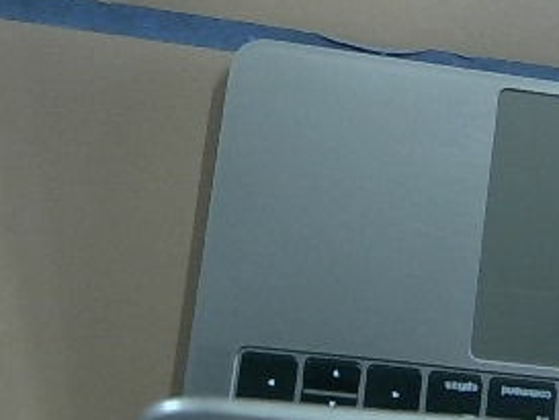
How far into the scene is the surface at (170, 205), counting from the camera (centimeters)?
30.0 centimetres.
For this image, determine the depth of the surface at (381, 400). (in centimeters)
29.5 centimetres.
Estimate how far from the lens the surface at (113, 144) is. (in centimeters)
30.0 centimetres.
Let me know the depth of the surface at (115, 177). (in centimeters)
30.0 centimetres.
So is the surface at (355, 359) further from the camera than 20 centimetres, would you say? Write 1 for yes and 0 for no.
1
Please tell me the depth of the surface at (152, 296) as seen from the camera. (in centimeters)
30.0 centimetres.
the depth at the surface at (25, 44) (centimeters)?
29.9 centimetres.
